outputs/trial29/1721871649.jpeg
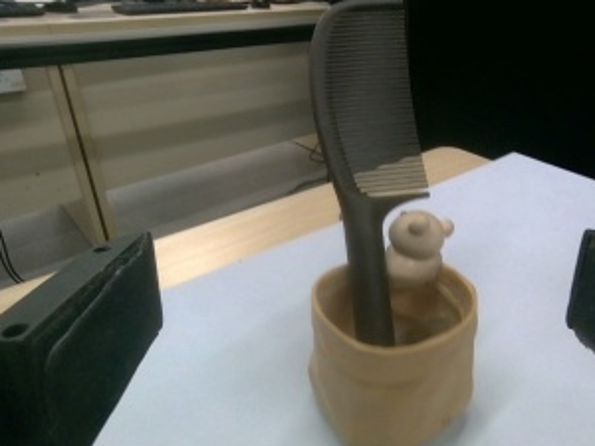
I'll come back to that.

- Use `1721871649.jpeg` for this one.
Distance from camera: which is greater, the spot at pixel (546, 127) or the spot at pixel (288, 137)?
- The spot at pixel (288, 137).
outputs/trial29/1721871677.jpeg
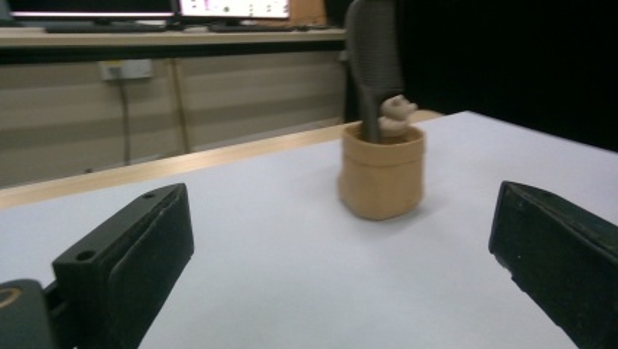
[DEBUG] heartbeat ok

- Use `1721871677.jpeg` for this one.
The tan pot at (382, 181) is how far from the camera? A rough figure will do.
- 0.28 m.
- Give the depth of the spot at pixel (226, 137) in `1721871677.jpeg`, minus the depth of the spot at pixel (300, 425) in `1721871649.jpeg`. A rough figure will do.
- 1.37 m.
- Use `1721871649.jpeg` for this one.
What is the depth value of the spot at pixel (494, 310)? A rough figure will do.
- 0.30 m.
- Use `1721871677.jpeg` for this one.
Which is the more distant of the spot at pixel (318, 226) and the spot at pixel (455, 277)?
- The spot at pixel (318, 226).
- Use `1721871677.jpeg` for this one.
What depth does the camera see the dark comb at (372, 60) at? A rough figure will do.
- 0.31 m.
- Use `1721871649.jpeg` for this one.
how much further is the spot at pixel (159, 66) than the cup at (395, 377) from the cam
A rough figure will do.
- 1.15 m.
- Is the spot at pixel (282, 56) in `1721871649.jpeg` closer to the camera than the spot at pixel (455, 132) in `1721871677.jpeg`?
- No.
